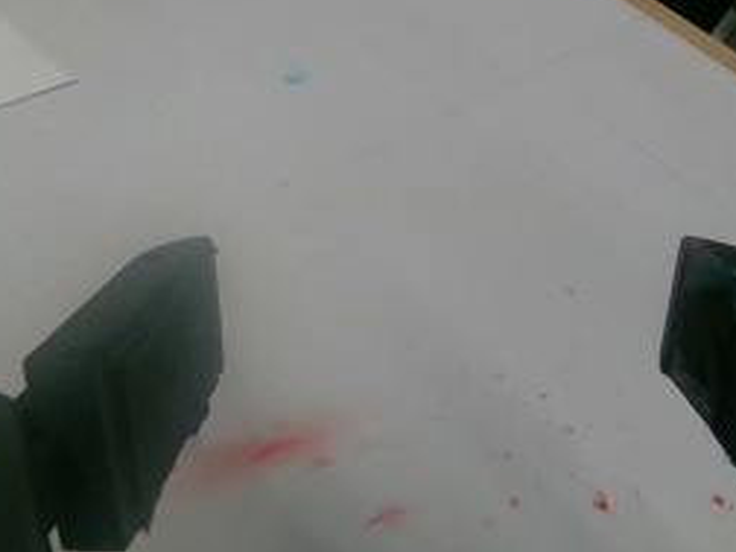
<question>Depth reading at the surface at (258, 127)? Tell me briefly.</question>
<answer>22.1 cm, roughly.</answer>
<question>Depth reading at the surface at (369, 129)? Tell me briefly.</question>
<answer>23.7 cm, roughly.</answer>
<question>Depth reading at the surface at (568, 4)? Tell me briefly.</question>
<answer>36.8 cm, roughly.</answer>
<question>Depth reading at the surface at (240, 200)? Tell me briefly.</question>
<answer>19.7 cm, roughly.</answer>
